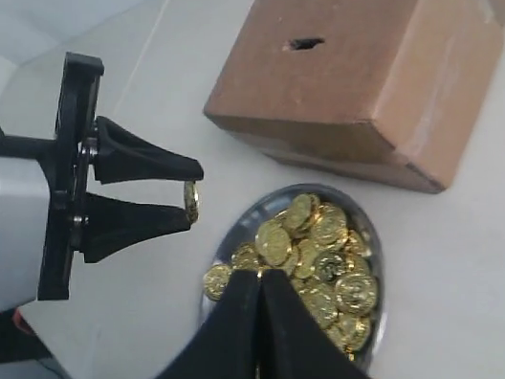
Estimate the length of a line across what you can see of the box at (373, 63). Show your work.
Real size: about 21.6 cm
Opposite edges: (245, 22), (482, 99)
Apparent size = sqrt((482 - 245)^2 + (99 - 22)^2) = 249 px
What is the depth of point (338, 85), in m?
0.307
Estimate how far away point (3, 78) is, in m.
1.761
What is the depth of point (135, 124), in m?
0.823
